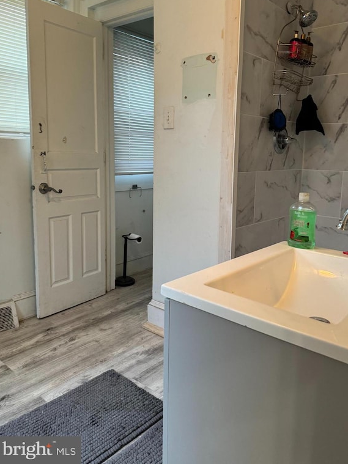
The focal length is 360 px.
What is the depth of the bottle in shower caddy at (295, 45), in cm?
202.7
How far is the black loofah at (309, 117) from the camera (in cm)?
223.4
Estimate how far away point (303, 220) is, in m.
1.356
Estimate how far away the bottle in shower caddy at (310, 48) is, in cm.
209.0
